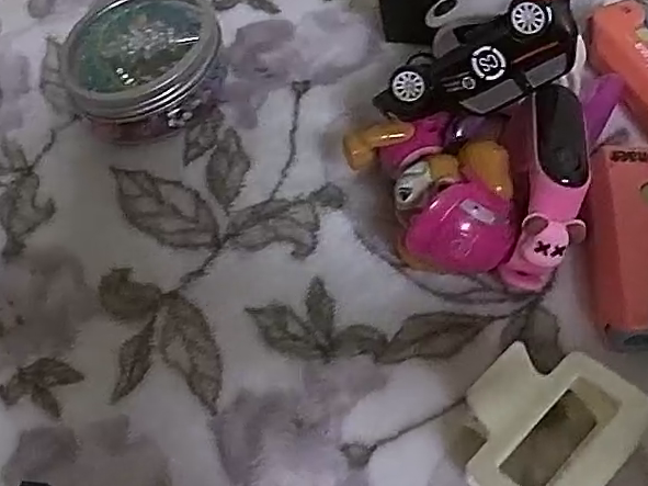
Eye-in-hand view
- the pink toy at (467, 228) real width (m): 0.039
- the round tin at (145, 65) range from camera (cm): 25.2
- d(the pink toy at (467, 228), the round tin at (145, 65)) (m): 0.149
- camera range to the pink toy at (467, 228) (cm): 19.9
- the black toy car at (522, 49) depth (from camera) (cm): 19.1
